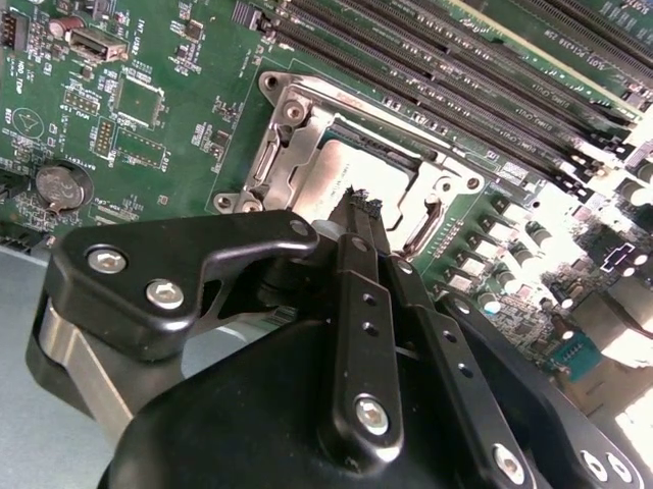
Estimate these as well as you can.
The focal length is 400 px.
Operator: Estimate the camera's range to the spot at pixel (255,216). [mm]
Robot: approximately 109 mm
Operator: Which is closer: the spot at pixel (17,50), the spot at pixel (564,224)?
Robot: the spot at pixel (17,50)
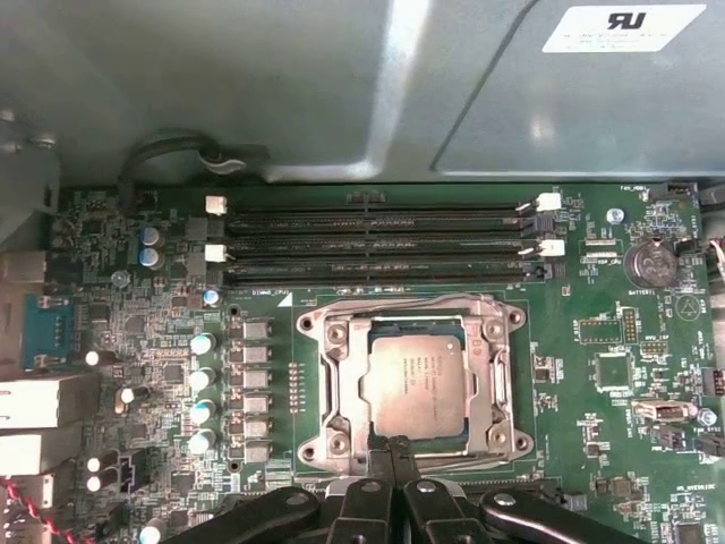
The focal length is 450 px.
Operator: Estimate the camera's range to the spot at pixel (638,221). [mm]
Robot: approximately 213 mm
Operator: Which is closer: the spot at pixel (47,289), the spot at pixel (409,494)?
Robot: the spot at pixel (409,494)
